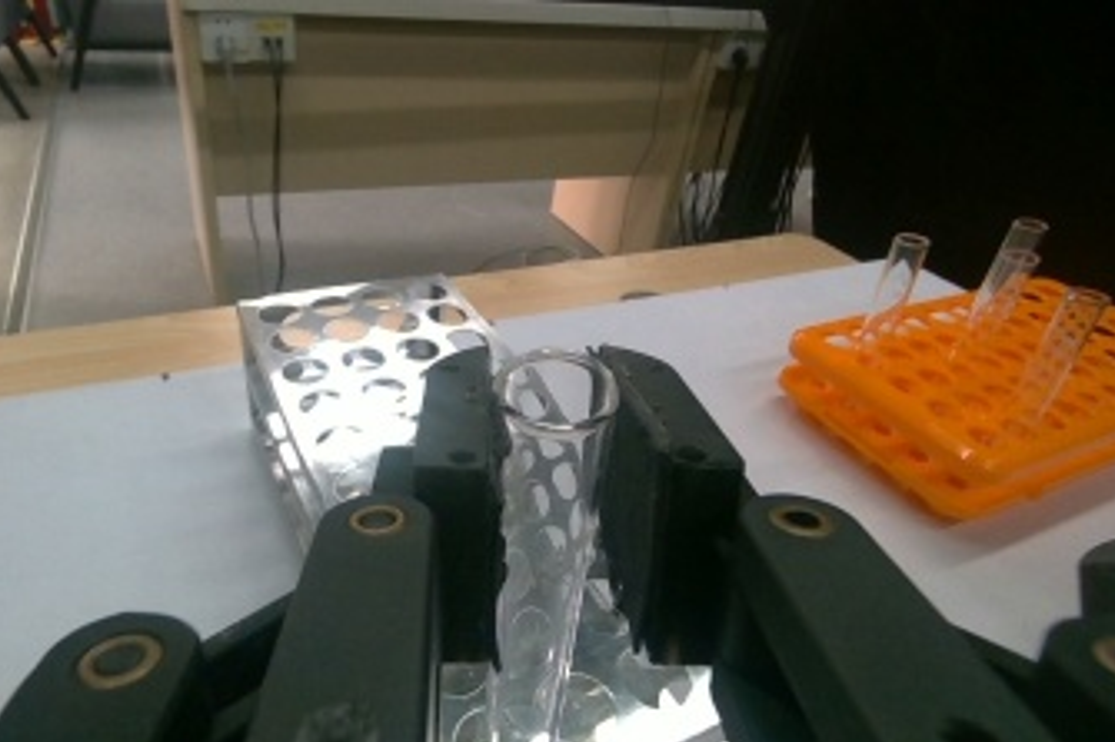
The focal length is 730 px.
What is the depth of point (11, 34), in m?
3.12
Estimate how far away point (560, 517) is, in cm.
9.7
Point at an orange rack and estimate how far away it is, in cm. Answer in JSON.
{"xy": [913, 394], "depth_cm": 35.8}
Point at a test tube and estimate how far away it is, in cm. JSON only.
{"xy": [1073, 324], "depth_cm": 30.7}
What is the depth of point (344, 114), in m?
1.46
